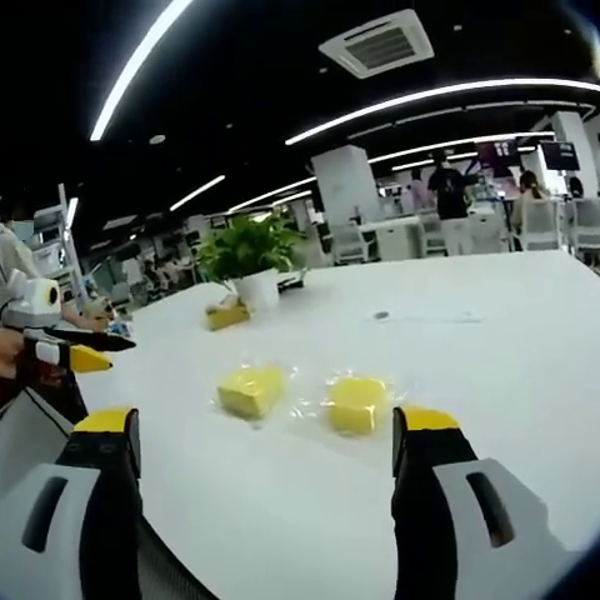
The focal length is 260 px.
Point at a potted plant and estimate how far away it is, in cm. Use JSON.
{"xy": [245, 255], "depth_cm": 80.3}
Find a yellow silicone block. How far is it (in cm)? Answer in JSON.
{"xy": [356, 403], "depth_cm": 28.2}
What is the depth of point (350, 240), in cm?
340.6
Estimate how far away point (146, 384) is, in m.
0.558
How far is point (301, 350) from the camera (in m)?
0.541
